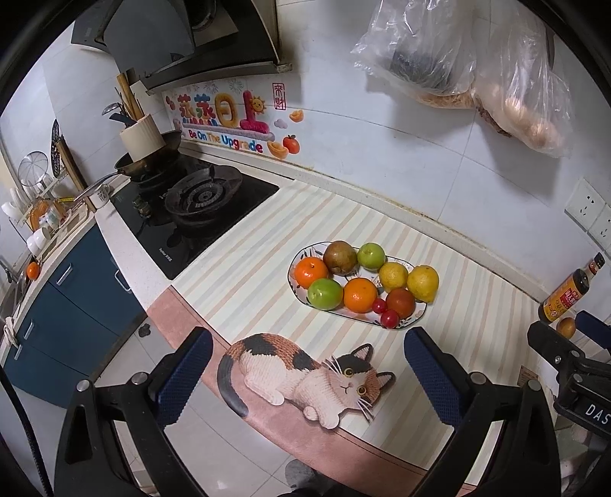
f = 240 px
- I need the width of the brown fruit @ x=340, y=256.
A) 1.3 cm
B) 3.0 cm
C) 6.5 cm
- C)
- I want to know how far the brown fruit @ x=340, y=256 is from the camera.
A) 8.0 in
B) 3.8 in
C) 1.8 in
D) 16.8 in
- D)
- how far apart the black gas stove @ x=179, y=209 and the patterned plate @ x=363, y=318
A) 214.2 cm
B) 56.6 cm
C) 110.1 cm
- B)
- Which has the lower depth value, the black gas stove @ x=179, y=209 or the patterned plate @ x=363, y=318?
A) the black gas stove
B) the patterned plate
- B)
